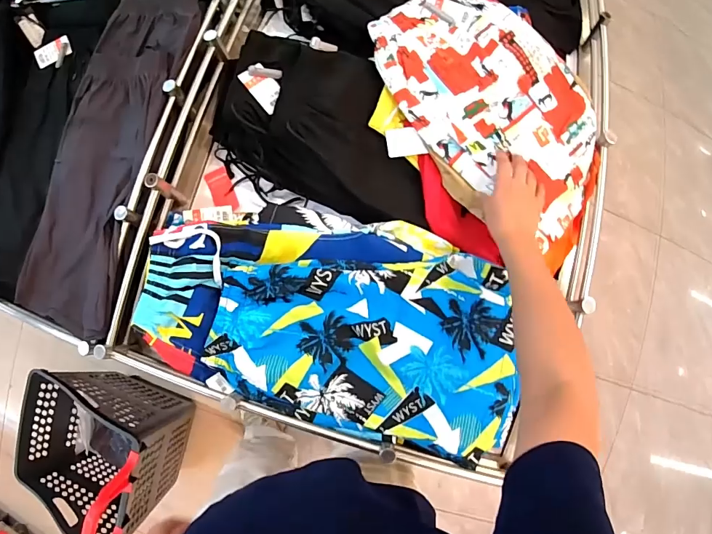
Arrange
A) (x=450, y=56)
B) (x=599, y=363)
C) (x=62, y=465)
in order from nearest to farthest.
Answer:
1. (x=450, y=56)
2. (x=62, y=465)
3. (x=599, y=363)

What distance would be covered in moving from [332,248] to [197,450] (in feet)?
3.325

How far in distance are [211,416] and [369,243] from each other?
963mm

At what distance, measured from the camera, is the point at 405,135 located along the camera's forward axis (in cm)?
70.8

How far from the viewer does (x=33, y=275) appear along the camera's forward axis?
2.322 feet

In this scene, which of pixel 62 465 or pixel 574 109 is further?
pixel 62 465

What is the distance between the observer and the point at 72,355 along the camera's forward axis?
4.823ft

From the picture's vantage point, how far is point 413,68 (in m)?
0.687

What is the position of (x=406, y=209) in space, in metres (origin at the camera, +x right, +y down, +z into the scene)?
(0.083, -0.094, 0.728)

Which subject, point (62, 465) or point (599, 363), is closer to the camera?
point (62, 465)

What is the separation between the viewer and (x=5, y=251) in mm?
683

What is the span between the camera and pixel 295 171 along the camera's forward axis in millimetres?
718

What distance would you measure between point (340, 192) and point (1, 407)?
67.99 inches

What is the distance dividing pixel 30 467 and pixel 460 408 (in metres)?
1.180

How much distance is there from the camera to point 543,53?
639 millimetres

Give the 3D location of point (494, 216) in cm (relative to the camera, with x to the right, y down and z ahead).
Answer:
(19.5, -7.2, 60.6)

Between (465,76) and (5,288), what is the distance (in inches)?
36.17

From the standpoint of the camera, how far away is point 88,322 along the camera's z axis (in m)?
0.645

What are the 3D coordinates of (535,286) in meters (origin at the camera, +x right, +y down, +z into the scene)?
(0.207, 0.020, 0.485)

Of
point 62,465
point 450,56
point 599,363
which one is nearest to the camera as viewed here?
point 450,56

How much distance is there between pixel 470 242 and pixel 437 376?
0.723ft

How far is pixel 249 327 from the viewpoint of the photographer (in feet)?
2.142
